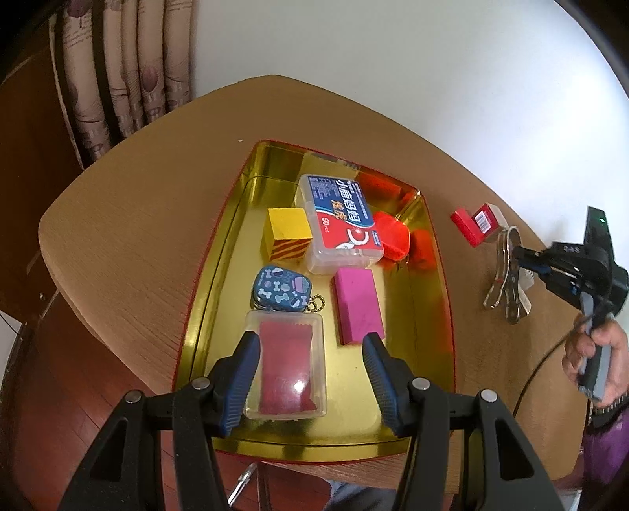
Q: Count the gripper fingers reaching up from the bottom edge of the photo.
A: Two fingers
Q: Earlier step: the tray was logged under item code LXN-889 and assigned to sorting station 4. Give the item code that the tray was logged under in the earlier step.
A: LXN-889
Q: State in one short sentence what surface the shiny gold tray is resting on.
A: The tray is resting on a brown table with a rounded edge.
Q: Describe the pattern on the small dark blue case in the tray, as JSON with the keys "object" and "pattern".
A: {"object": "small dark blue case", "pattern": "light bone-like shapes"}
Q: Check whether point x=405, y=215 lies at a greater depth than the pink block at x=358, y=305. Write 1 for yes and 0 for no.
A: 1
